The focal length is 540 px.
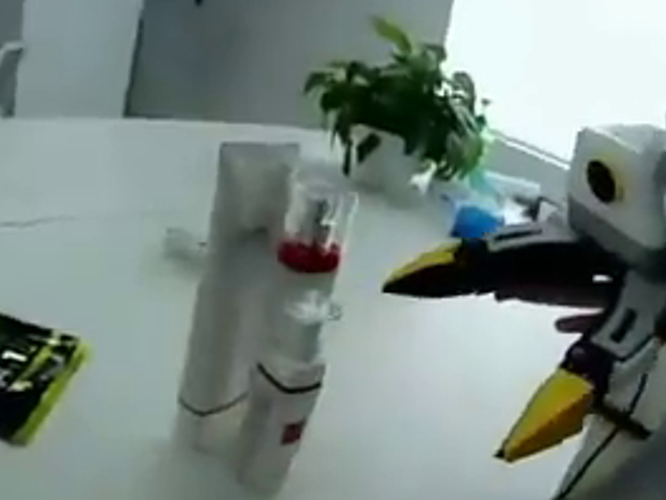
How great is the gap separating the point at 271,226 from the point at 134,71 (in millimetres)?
4045

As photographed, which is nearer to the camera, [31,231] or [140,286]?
[140,286]

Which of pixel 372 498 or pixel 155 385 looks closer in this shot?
pixel 372 498

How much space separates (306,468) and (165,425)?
0.096 meters

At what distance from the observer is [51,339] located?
351 mm

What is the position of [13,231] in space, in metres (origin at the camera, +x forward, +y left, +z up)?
(0.499, 0.338, 0.025)

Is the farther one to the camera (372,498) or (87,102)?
(87,102)

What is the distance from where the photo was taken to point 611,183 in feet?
0.815

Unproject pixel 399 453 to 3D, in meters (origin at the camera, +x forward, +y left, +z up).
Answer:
(0.363, -0.053, -0.142)

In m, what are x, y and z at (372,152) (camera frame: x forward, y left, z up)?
(1.093, -0.085, 0.199)

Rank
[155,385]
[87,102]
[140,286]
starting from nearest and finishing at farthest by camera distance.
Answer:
[155,385]
[140,286]
[87,102]

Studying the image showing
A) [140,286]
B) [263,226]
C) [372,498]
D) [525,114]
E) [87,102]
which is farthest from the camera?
[87,102]

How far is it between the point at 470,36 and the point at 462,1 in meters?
0.191

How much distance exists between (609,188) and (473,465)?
22.8cm

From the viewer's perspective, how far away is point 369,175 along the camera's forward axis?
1.120 m

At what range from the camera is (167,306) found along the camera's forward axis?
0.452 m

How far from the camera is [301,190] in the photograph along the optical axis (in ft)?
0.960

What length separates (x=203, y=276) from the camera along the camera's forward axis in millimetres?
268

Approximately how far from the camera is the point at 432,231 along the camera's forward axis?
950 millimetres

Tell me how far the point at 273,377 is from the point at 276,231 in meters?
0.076

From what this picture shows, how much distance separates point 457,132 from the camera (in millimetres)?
1060

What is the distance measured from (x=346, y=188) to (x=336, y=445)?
2.509ft

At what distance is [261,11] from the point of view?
3.115 m
